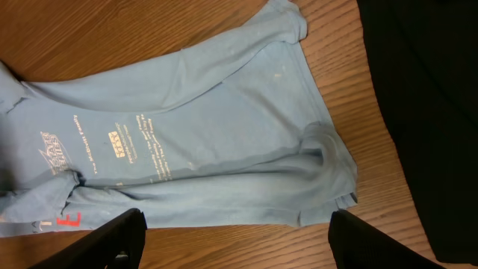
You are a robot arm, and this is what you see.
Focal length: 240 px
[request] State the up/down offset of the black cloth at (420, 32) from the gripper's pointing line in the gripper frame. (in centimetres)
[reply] 6 up
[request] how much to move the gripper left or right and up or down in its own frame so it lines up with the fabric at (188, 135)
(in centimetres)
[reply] 7 to the left and 7 down
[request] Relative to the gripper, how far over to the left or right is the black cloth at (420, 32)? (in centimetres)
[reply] 18 to the right
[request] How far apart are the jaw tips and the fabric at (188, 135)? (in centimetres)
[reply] 26
